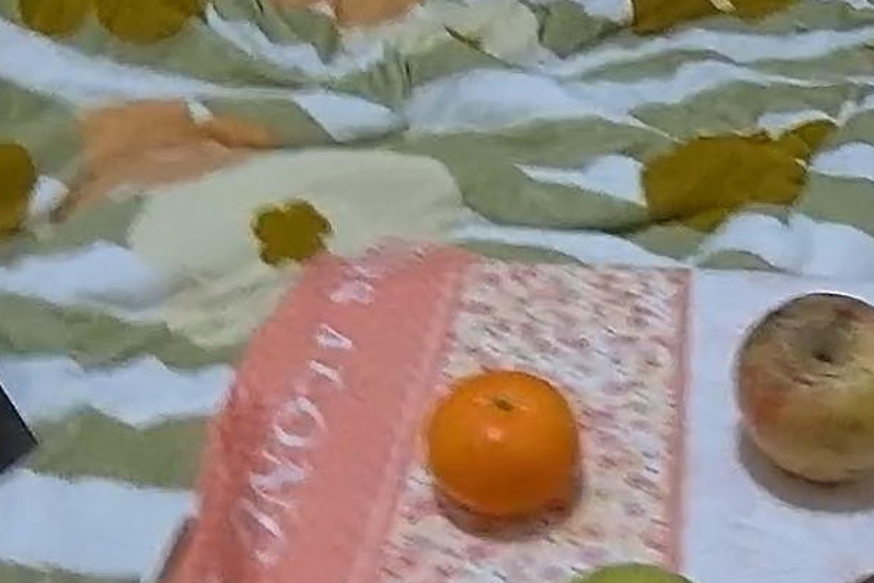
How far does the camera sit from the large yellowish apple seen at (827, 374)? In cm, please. 38.3cm
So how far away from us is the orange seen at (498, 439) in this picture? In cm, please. 38.7cm
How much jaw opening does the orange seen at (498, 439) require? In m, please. 0.056m
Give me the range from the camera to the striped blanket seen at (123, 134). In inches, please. 38.1in
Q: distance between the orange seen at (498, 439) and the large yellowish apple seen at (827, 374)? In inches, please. 4.8in
